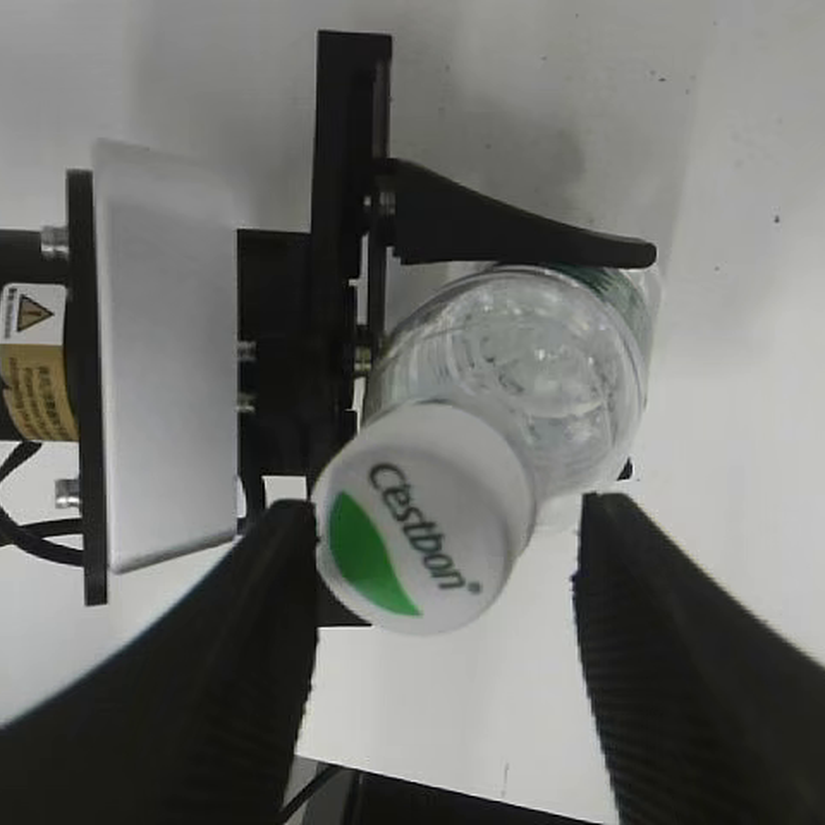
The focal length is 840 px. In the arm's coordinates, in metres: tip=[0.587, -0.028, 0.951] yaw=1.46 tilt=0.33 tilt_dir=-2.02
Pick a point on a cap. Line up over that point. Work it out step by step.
Cap: pixel (421, 535)
Where the gripper would land: (448, 556)
Offset right in the picture ≈ -0.002 m
Offset up in the picture ≈ 0.006 m
Picture right, in the arm's axes = (cos(yaw), sin(yaw)) = (cos(1.46), sin(1.46)) = (0.111, 0.994)
Picture up, in the arm's axes = (-sin(yaw), cos(yaw)) = (-0.994, 0.111)
Move = offset right × picture right + offset up × picture up = -0.002 × (0.111, 0.994) + 0.006 × (-0.994, 0.111) = (-0.006, -0.001) m
Goal = tip + move = (0.587, -0.028) + (-0.006, -0.001) = (0.581, -0.029) m
Distance to move = √((-0.006)² + (-0.001)²) = 0.006 m
Lined up to begin with (within 0.02 m)? 0.006 < 0.02, so yes
